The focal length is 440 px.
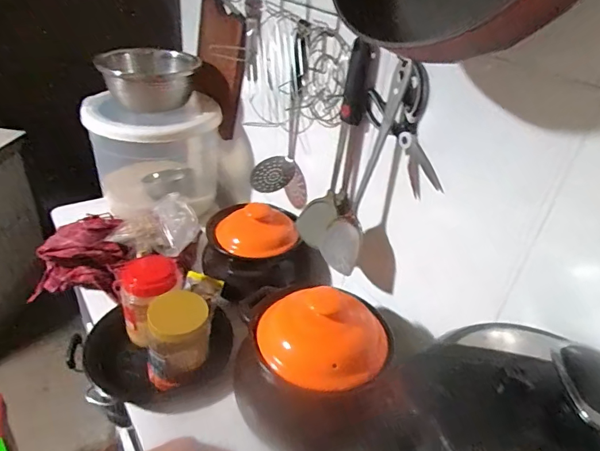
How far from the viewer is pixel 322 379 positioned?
0.60 metres

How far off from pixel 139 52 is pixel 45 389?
1.24m

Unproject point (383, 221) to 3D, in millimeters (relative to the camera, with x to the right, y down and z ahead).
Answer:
(142, -7, 747)

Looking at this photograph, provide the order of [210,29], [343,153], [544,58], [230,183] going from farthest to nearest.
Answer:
[230,183] > [210,29] > [343,153] > [544,58]

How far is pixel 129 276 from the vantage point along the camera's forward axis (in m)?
0.77

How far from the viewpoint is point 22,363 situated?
5.350ft

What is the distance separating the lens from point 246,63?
0.94 meters

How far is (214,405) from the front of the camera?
73.1 centimetres

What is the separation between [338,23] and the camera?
0.73 meters

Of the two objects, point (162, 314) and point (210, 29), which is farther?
point (210, 29)

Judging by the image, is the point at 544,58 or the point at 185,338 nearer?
the point at 544,58

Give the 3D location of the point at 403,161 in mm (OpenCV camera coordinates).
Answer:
(158, -97, 665)

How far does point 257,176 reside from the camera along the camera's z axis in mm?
947

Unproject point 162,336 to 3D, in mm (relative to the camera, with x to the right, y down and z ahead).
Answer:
(-209, 169, 663)

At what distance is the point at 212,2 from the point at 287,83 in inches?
15.60

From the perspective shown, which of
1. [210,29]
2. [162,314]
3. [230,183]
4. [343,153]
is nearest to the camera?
[162,314]

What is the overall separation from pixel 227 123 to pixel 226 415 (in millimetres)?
720

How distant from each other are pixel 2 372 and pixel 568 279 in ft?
5.96

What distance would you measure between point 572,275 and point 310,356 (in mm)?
401

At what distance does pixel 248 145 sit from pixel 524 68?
32.36 inches

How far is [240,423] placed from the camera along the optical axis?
0.72 metres

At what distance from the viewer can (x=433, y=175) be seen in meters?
0.65
